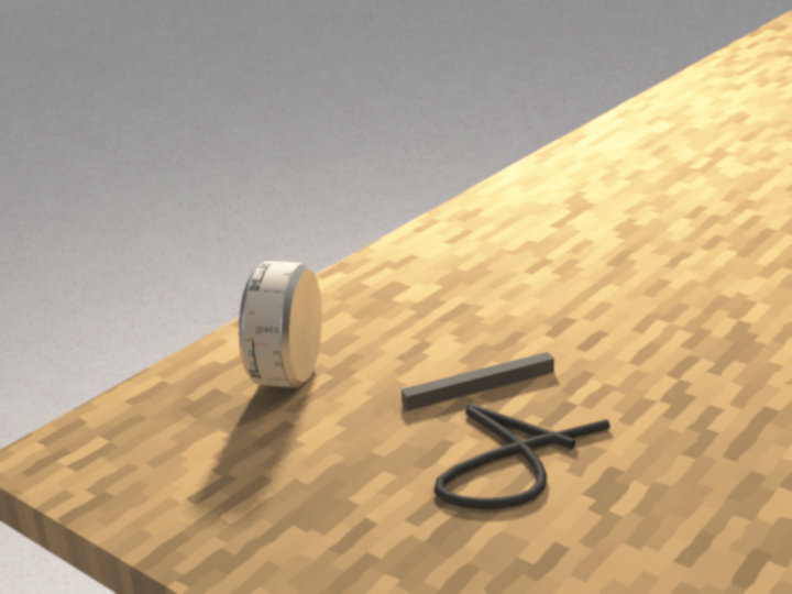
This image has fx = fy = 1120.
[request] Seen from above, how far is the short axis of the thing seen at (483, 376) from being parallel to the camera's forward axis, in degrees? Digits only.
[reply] 21
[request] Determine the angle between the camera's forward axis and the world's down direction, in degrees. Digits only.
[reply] 63
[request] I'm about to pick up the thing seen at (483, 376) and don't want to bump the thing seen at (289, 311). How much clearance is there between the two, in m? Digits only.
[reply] 0.069
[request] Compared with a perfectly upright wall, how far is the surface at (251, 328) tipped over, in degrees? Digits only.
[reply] 24
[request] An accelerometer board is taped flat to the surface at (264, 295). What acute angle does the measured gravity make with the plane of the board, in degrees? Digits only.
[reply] 55
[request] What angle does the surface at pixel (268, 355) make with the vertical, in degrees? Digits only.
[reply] 1
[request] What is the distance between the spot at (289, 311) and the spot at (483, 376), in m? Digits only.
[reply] 0.138
